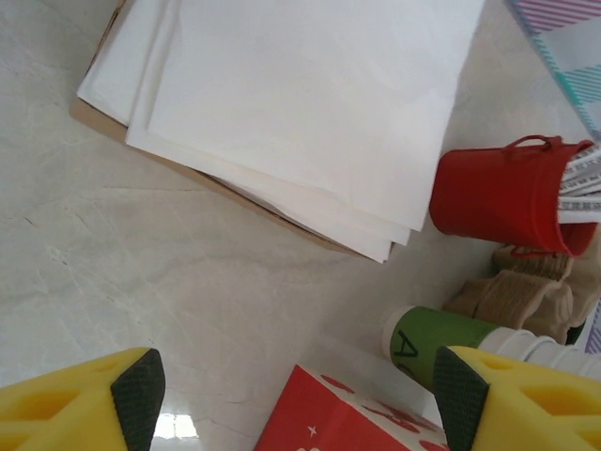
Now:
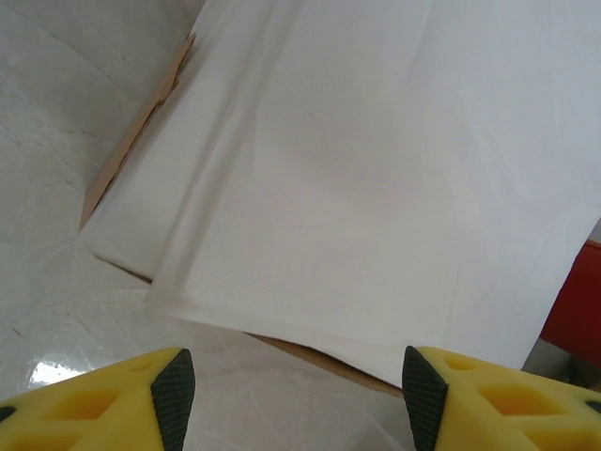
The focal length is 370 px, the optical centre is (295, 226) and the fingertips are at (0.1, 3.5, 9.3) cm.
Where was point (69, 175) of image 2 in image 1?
[55, 98]
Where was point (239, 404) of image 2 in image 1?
[212, 290]
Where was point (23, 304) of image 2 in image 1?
[32, 199]
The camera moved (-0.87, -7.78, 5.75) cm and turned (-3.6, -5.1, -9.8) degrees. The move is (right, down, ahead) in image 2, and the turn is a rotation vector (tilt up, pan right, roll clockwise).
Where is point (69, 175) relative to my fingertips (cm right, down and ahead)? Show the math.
In image 1: (55, 98)
Lens distortion: small
Without the rotation = (55, 98) rotated by (3.6, 5.1, 9.8) degrees = (120, 43)
Disparity in y = 43 - 175 = -132 px
Pixels from centre = 43 - 226 = -183 px
Depth = (focal length · move down - pixels from centre · move ahead) / disparity = (370 · (-7.78) - (-183) · 5.75) / (-132) = (-2878.6 - (-1052.25)) / (-132) = -1826.35 / (-132) = 13.8 cm
Right of the camera = (x - centre x) · depth / focal length = (69 - 295) · 13.8 / 370 = -8.4 cm
Down from the camera = (y - centre y) · depth / focal length = (175 - 226) · 13.8 / 370 = -1.9 cm
From the fingertips = (right, down, depth) - fingertips = (-8.4, -1.9, 13.8) - (0.1, 3.5, 9.3) = (-8.5, -5.4, 4.5) cm
Would the fingertips close on that exact spot? no
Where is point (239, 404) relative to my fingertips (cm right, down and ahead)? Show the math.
In image 1: (212, 290)
Lens distortion: small
Without the rotation = (212, 290) rotated by (3.6, 5.1, 9.8) degrees = (239, 254)
Disparity in y = 254 - 404 = -150 px
Pixels from centre = 254 - 226 = 28 px
Depth = (focal length · move down - pixels from centre · move ahead) / disparity = (370 · (-7.78) - 28 · 5.75) / (-150) = (-2878.6 - 161) / (-150) = -3039.6 / (-150) = 20.3 cm
Right of the camera = (x - centre x) · depth / focal length = (239 - 295) · 20.3 / 370 = -3.1 cm
Down from the camera = (y - centre y) · depth / focal length = (404 - 226) · 20.3 / 370 = 9.8 cm
From the fingertips = (right, down, depth) - fingertips = (-3.1, 9.8, 20.3) - (0.1, 3.5, 9.3) = (-3.2, 6.3, 11.0) cm
Would the fingertips close on that exact spot? no
